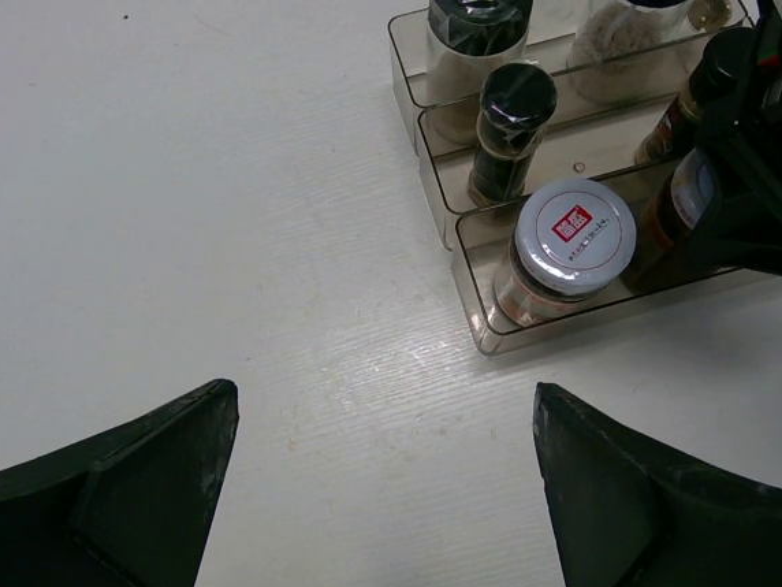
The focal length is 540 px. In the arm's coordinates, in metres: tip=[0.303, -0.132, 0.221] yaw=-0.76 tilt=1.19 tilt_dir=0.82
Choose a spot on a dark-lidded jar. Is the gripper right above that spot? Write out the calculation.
Dark-lidded jar: pixel (518, 95)
Going straight down, the gripper lands at: (398, 457)
Gap right in the picture ≈ 0.066 m
Gap up in the picture ≈ 0.182 m
Picture right, in the arm's axes = (cos(yaw), sin(yaw)) = (cos(-0.76), sin(-0.76)) = (0.725, -0.689)
Picture up, in the arm's axes = (-sin(yaw), cos(yaw)) = (0.689, 0.725)
Move = gap right × picture right + gap up × picture up = 0.066 × (0.725, -0.689) + 0.182 × (0.689, 0.725) = (0.173, 0.086) m
Goal = tip + move = (0.303, -0.132) + (0.173, 0.086) = (0.476, -0.046) m
Distance to move = √(0.173² + 0.086²) = 0.193 m
Lined up (within 0.02 m)? 0.193 ≥ 0.02, so no
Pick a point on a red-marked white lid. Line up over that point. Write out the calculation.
Red-marked white lid: pixel (577, 226)
Going straight down, the gripper lands at: (398, 457)
Gap right in the picture ≈ 0.094 m
Gap up in the picture ≈ 0.109 m
Picture right, in the arm's axes = (cos(yaw), sin(yaw)) = (cos(-0.76), sin(-0.76)) = (0.725, -0.689)
Picture up, in the arm's axes = (-sin(yaw), cos(yaw)) = (0.689, 0.725)
Move = gap right × picture right + gap up × picture up = 0.094 × (0.725, -0.689) + 0.109 × (0.689, 0.725) = (0.143, 0.014) m
Goal = tip + move = (0.303, -0.132) + (0.143, 0.014) = (0.446, -0.118) m
Distance to move = √(0.143² + 0.014²) = 0.144 m
Lined up before moving (within 0.02 m)? 0.144 ≥ 0.02, so no
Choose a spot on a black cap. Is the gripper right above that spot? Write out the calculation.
Black cap: pixel (476, 28)
Going straight down, the gripper lands at: (398, 457)
Gap right in the picture ≈ 0.045 m
Gap up in the picture ≈ 0.228 m
Picture right, in the arm's axes = (cos(yaw), sin(yaw)) = (cos(-0.76), sin(-0.76)) = (0.725, -0.689)
Picture up, in the arm's axes = (-sin(yaw), cos(yaw)) = (0.689, 0.725)
Move = gap right × picture right + gap up × picture up = 0.045 × (0.725, -0.689) + 0.228 × (0.689, 0.725) = (0.190, 0.134) m
Goal = tip + move = (0.303, -0.132) + (0.190, 0.134) = (0.493, 0.002) m
Distance to move = √(0.190² + 0.134²) = 0.232 m
Lined up (within 0.02 m)? 0.232 ≥ 0.02, so no
